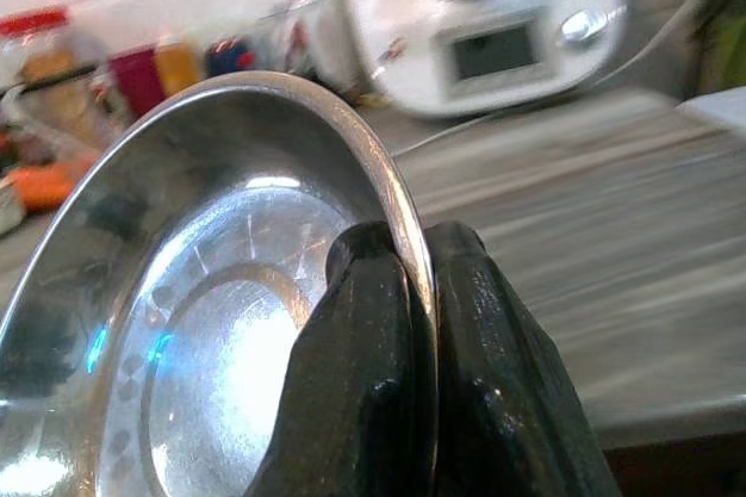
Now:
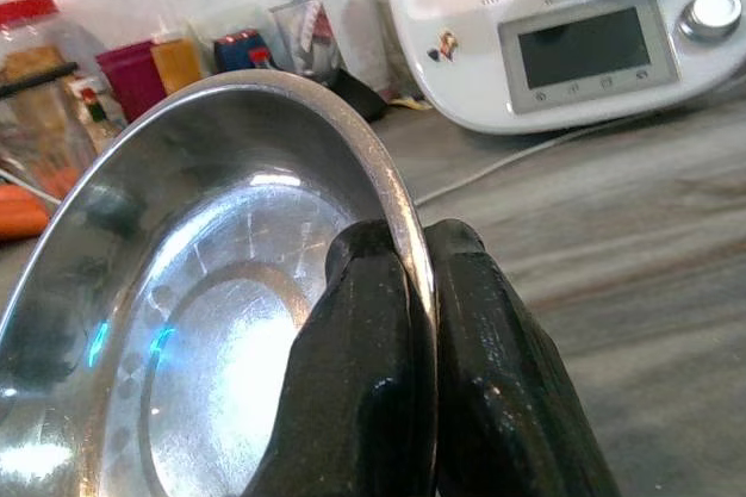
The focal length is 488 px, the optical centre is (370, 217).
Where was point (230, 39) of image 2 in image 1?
[221, 46]
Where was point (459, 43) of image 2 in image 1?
[407, 47]
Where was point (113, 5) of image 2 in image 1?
[118, 16]
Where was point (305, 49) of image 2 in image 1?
[285, 54]
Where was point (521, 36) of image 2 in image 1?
[452, 42]
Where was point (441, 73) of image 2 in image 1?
[392, 70]
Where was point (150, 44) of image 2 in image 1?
[152, 49]
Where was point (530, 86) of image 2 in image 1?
[458, 79]
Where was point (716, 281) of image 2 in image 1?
[550, 191]
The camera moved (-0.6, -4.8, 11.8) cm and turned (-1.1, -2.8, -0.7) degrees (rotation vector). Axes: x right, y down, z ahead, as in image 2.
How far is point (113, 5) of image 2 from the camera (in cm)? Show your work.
Match in image 1: (118, 16)
Lens distortion: small
With the camera's turn undone = (118, 16) rotated by (1.1, 2.8, 0.7) degrees = (148, 7)
Disparity in x = 148 - 113 = 35 px
Pixels from centre = 148 - 370 = -222 px
Depth = (focal length * move right - pixels from centre * move ahead) / disparity = (488 * (-0.6) - (-222) * 11.8) / 35 = (-292.8 - (-2619.6)) / 35 = 2326.8 / 35 = 66.5 cm
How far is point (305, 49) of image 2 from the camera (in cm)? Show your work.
Match in image 1: (285, 54)
Lens distortion: small
With the camera's turn undone = (285, 54) rotated by (1.1, 2.8, 0.7) degrees = (311, 44)
Disparity in x = 311 - 305 = 6 px, too small to triangulate
Depth by eye: about 60.0 cm
